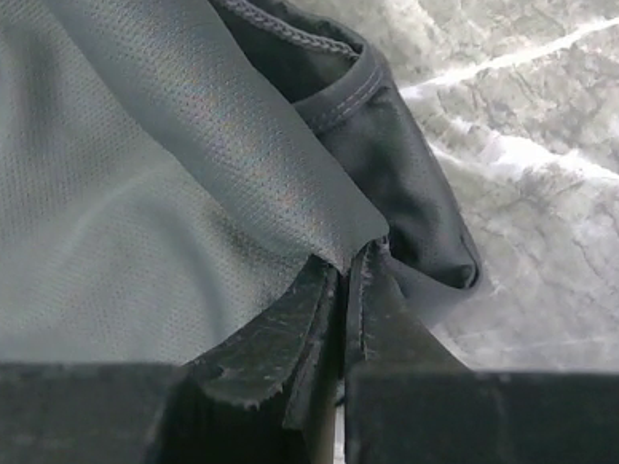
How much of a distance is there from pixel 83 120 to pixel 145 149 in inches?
0.84

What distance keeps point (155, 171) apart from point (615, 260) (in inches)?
5.31

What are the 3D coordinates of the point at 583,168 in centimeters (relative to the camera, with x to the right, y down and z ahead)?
(7.7, -1.8, 16.9)

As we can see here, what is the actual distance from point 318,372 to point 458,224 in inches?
4.55

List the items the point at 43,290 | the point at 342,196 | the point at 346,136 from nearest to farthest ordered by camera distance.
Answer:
the point at 342,196 < the point at 346,136 < the point at 43,290

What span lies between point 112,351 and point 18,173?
0.061m

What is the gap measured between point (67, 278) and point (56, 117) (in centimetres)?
4.9

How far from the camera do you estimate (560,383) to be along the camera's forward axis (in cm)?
3.3

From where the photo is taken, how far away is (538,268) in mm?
183

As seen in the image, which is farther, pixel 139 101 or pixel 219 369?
pixel 139 101

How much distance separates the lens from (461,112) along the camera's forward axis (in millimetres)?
174

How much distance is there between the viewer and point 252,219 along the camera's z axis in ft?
0.463

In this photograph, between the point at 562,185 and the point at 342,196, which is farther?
the point at 562,185

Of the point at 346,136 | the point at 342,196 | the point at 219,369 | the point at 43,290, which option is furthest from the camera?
the point at 43,290

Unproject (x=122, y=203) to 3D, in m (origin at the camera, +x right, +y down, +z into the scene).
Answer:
(-0.054, -0.009, 0.189)

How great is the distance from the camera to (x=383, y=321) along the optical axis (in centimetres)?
9.5

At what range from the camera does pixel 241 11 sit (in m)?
0.176

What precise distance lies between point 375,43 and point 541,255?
0.079m

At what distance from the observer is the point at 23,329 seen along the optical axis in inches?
8.40

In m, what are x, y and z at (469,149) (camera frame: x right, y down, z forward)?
(0.046, -0.024, 0.177)

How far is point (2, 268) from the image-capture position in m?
0.208

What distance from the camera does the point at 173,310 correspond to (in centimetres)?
19.2
